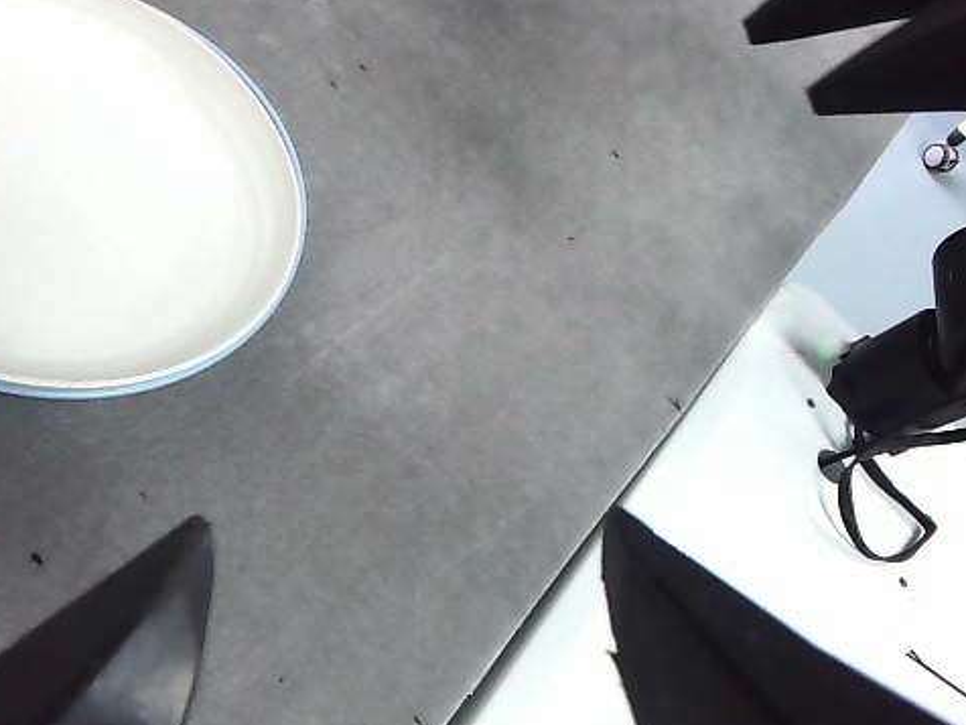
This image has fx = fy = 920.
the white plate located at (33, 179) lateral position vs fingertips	left: 6.3 in
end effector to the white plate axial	11.0 in
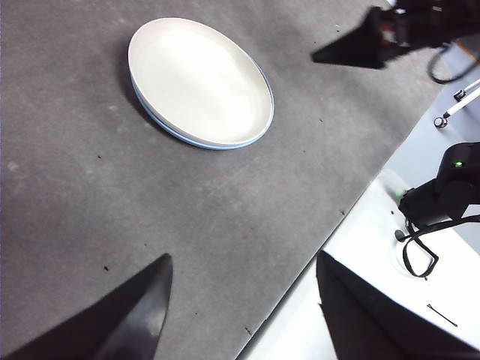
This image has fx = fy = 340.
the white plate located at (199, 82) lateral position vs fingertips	left: 2.6 in
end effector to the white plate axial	15.6 in
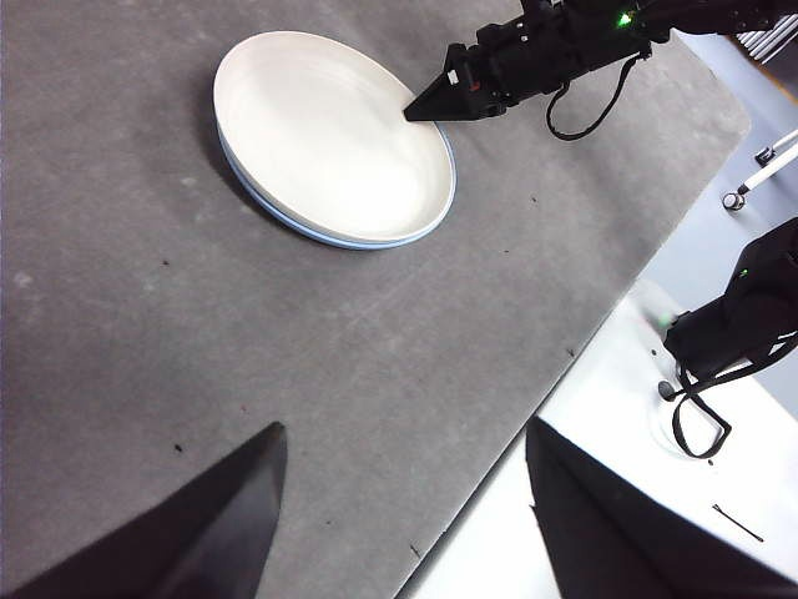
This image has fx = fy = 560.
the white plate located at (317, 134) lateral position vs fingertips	left: 3.1 in
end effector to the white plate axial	15.4 in
